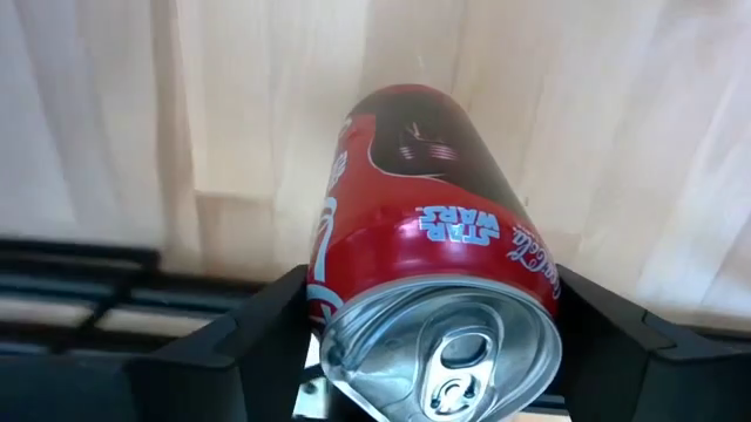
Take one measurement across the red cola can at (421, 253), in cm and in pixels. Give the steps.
Physical span: about 5.0 cm
Edge pixels: (313, 255), (547, 251)
Span in the image = sqrt((547 - 313)^2 + (255 - 251)^2) = 234 px
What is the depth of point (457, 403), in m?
0.08
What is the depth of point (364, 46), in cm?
18.7
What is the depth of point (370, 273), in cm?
7.1
